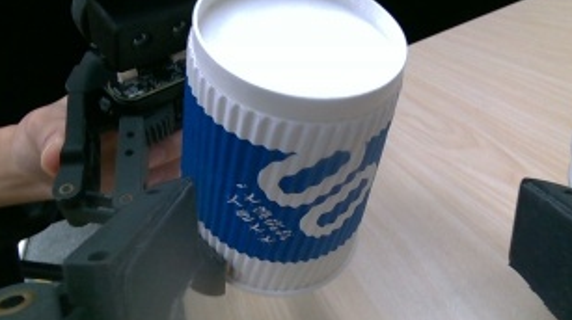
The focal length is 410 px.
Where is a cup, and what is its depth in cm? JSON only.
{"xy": [297, 43], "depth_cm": 10.6}
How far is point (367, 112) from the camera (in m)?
0.10
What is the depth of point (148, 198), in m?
0.08
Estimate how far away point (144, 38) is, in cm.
17.6
